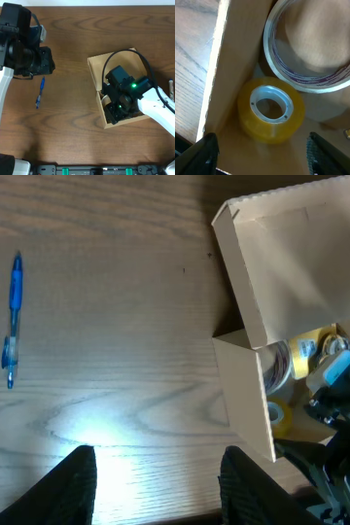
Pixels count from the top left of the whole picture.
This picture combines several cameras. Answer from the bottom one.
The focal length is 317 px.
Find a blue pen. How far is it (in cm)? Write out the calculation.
Location: (14, 321)
Opposite edges: (7, 388), (16, 253)
Apparent size = sqrt((16 - 7)^2 + (388 - 253)^2) = 135 px
Real size ≈ 14.7 cm
Distance from the camera = focal length * real size / apparent size = 317 * 14.7 / 135 = 34.5 cm
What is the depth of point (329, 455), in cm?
26.8
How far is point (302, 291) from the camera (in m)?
0.340
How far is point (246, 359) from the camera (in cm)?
34.3
